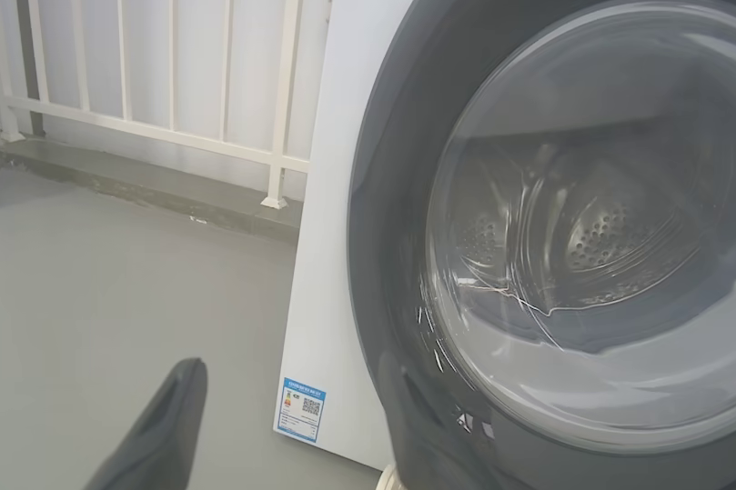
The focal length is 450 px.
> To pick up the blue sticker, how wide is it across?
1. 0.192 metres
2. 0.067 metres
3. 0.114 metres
2
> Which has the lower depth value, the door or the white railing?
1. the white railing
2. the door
2
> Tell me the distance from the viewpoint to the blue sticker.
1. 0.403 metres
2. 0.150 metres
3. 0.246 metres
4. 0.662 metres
4
